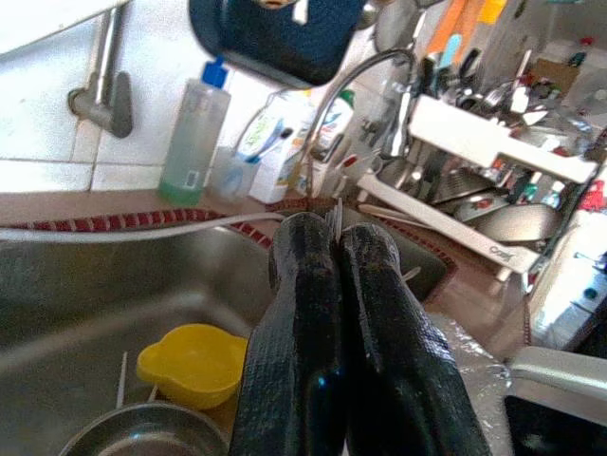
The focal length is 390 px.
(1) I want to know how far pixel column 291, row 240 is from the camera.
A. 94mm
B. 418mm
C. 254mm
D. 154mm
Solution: A. 94mm
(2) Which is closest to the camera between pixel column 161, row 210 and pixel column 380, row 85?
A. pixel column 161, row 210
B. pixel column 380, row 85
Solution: A. pixel column 161, row 210
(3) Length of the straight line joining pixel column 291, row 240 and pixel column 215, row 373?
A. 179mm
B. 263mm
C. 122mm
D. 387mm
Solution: D. 387mm
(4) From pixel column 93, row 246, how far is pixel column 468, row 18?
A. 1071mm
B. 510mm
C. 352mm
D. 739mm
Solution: A. 1071mm
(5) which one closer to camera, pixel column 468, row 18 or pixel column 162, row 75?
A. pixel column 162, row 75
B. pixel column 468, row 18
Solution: A. pixel column 162, row 75
